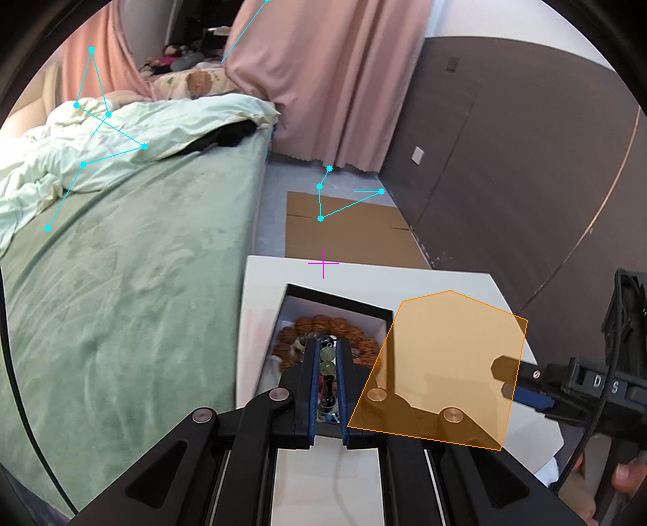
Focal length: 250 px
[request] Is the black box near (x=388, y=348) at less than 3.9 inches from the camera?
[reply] no
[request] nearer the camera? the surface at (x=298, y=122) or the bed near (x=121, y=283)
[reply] the bed near (x=121, y=283)
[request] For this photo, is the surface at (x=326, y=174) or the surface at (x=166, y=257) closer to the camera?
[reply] the surface at (x=166, y=257)
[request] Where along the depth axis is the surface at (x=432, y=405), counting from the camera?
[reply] approx. 9.0 inches
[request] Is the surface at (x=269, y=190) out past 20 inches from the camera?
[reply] yes
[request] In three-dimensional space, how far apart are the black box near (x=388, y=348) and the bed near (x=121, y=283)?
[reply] approx. 12.5 inches
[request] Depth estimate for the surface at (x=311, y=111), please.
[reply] approx. 49.6 inches
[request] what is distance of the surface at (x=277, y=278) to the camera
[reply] approx. 11.9 inches
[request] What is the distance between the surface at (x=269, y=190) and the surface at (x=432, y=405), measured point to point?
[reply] approx. 51.8 inches
